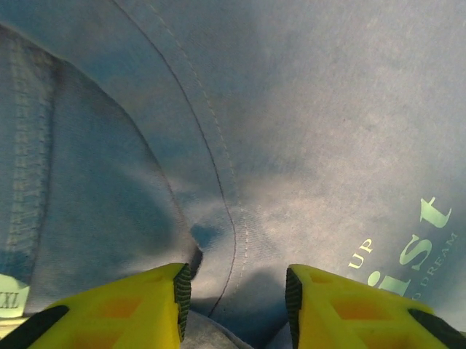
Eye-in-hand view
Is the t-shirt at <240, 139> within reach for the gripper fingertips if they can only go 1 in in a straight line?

No

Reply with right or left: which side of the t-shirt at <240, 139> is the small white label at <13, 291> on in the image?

Left

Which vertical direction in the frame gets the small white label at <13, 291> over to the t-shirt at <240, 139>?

Up

